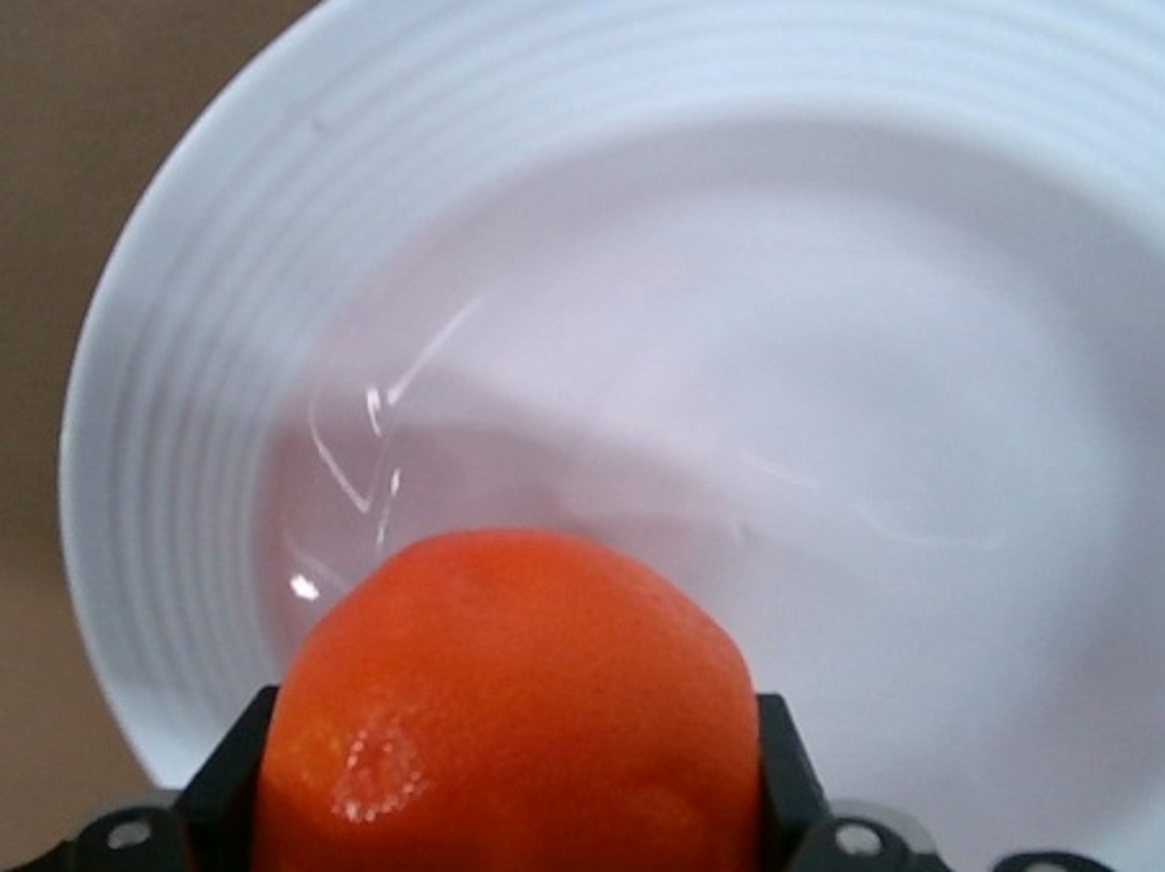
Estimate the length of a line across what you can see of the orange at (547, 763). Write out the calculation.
Physical span: about 6.2 cm
Edge pixels: (263, 763), (757, 763)
Span in pixels = 757 - 263 = 494 px
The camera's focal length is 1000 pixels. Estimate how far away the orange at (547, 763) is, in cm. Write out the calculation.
Distance from the camera = focal length * physical span / span in pixels = 1000 * 6.2 / 494 = 12.6 cm
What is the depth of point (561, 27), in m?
0.138
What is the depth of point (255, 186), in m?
0.143
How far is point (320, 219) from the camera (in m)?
0.148
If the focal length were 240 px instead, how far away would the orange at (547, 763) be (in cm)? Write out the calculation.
Distance from the camera = focal length * physical span / span in pixels = 240 * 6.2 / 494 = 3.0 cm
